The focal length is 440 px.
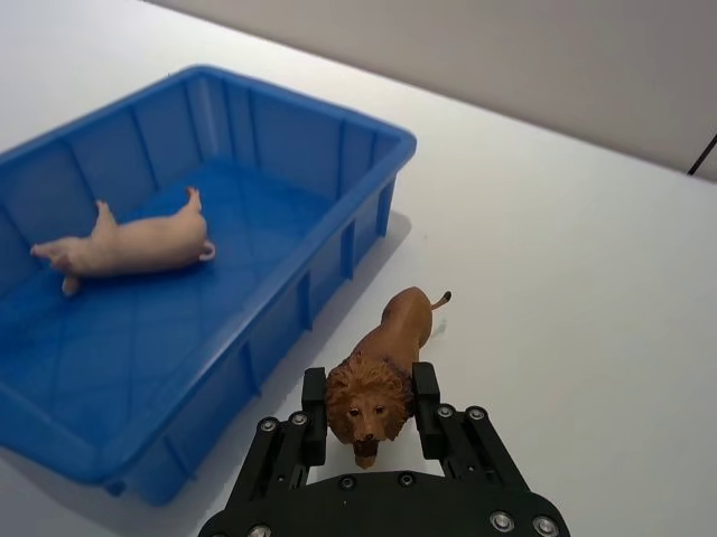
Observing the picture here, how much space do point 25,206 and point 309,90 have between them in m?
0.30

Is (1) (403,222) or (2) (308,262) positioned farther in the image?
(1) (403,222)

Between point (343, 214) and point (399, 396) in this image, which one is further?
point (343, 214)

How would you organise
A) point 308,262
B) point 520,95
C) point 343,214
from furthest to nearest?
point 520,95, point 343,214, point 308,262

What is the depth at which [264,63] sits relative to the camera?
0.50 meters

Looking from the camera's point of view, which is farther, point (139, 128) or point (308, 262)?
point (139, 128)

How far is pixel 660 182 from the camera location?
1.267 feet

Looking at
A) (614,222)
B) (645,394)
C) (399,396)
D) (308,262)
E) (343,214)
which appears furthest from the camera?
(614,222)

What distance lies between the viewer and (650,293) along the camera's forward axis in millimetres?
292

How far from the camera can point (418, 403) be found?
15.5 cm

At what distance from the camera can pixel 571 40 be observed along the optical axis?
1.278 feet

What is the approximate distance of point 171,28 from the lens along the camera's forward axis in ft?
1.79

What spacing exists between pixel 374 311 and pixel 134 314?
0.453ft

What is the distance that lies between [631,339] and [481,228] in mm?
121

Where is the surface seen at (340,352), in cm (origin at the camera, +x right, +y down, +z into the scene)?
(-0.9, 4.7, 24.6)

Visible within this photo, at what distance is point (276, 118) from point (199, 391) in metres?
0.21

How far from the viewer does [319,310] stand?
0.26m

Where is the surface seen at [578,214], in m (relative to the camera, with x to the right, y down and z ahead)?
(0.176, -0.043, 0.346)

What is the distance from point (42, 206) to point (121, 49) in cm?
33.9

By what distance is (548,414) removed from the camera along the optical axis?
0.23m

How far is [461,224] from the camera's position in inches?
12.93

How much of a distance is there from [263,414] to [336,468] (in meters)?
0.04

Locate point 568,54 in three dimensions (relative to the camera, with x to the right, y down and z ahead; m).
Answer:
(0.193, -0.195, 0.396)
